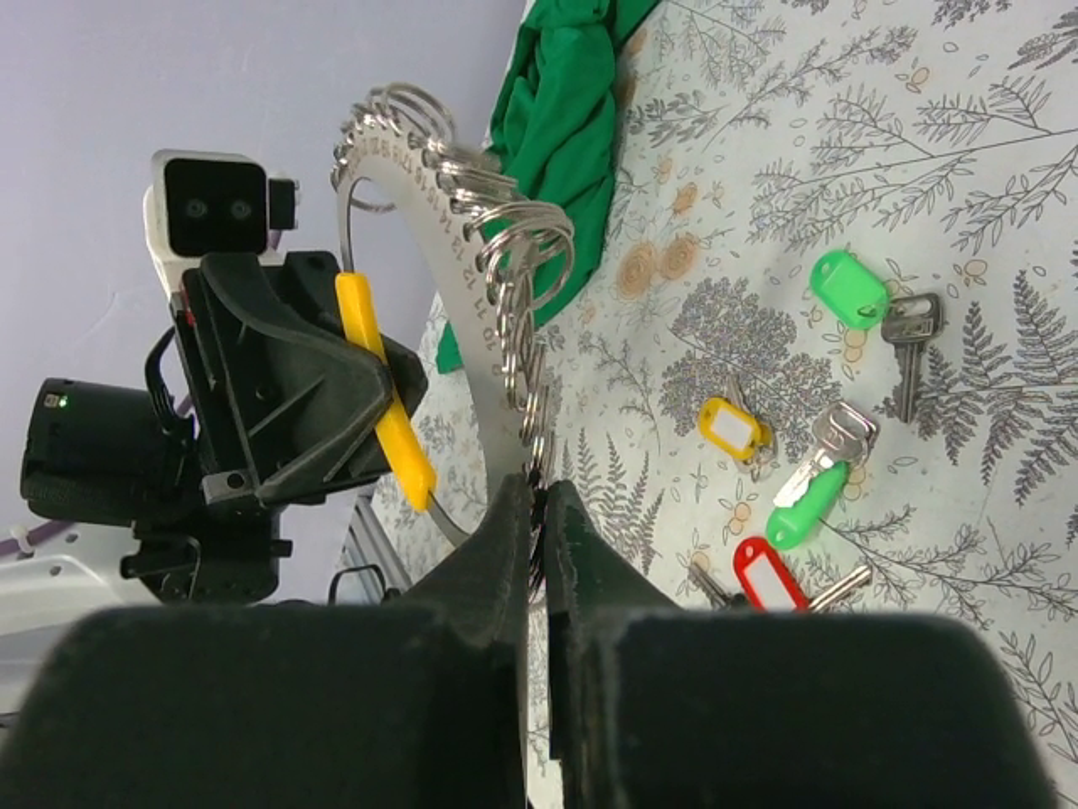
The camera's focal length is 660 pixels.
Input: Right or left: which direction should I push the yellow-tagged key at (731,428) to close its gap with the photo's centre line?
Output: Left.
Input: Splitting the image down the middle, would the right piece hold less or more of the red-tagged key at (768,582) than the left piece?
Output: More.
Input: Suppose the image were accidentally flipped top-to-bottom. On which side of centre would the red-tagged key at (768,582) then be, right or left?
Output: Right.
